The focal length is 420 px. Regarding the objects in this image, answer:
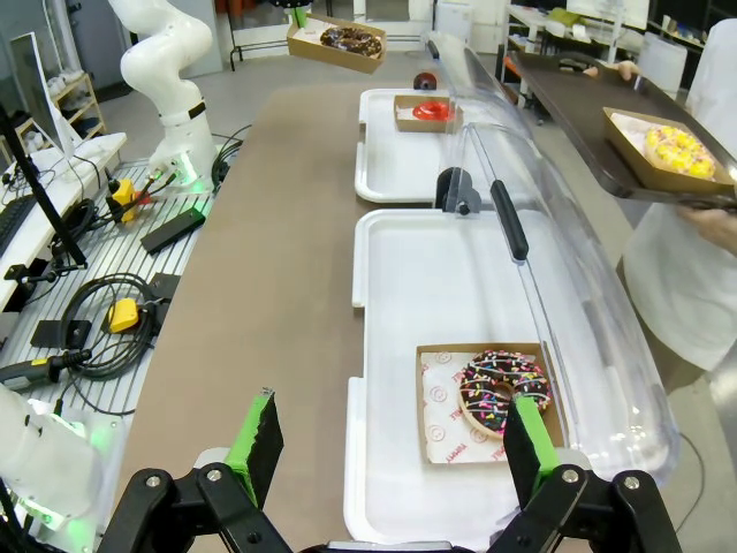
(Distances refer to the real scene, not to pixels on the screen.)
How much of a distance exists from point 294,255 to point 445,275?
0.700ft

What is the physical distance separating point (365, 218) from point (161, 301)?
0.412 m

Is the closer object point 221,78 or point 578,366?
point 578,366

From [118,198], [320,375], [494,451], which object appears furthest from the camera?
[118,198]

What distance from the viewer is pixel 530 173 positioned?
15.37 inches

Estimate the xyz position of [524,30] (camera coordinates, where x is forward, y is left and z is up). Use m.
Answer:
(2.965, -1.345, 2.221)

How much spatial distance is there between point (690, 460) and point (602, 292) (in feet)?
4.528

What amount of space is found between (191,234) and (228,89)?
303.9cm

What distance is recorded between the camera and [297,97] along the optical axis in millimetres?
985

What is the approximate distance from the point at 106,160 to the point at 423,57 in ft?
11.741

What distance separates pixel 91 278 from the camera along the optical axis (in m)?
0.767

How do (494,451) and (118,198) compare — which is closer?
(494,451)

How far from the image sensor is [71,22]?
2962 mm

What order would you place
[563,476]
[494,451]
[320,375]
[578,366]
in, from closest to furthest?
1. [563,476]
2. [578,366]
3. [494,451]
4. [320,375]

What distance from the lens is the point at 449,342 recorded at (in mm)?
473

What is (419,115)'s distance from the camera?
0.810 meters

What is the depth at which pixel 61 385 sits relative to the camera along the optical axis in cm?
58.5

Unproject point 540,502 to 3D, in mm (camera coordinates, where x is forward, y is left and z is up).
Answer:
(80, -39, -49)

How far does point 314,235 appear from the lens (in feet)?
2.008

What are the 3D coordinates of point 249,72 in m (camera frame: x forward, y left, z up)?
(3.586, 1.176, 2.094)

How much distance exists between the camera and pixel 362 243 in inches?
21.95

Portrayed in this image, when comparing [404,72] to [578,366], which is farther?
[404,72]

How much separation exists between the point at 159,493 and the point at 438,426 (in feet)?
1.155
